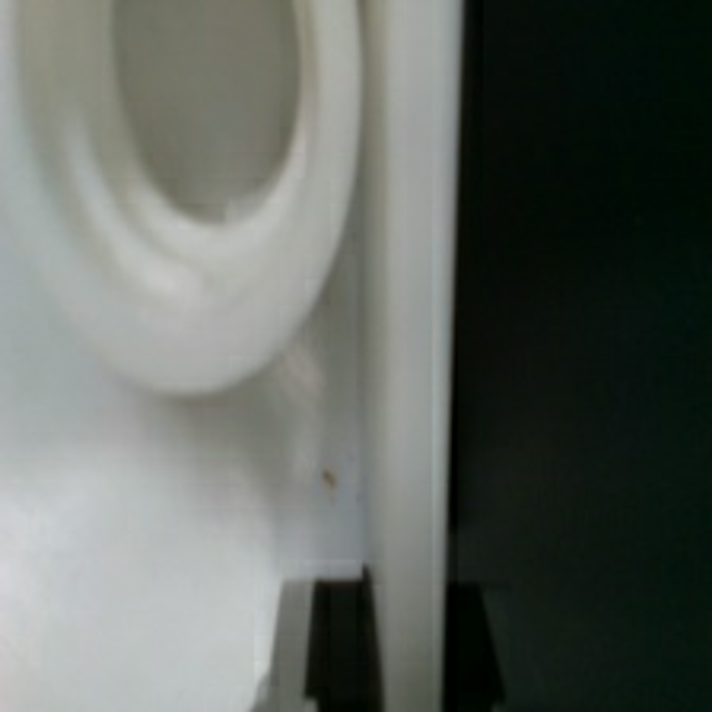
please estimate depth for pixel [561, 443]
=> around 12.8 cm
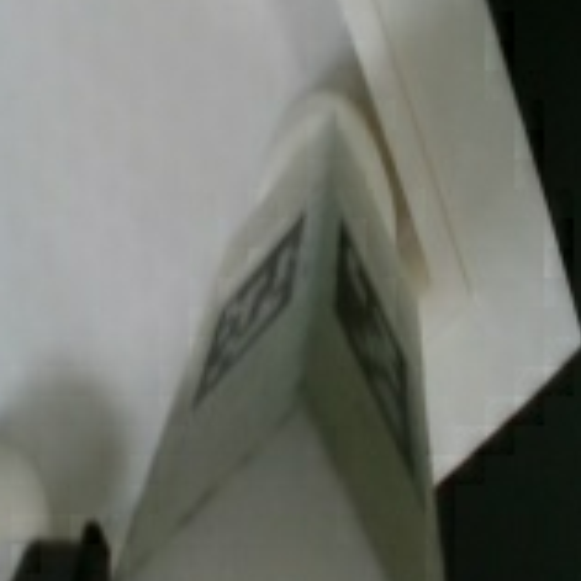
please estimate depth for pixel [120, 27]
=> around 15.6 cm
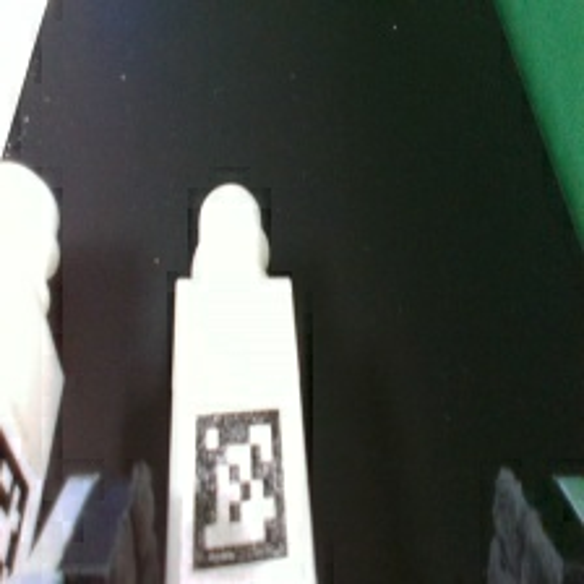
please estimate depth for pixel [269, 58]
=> around 19.8 cm
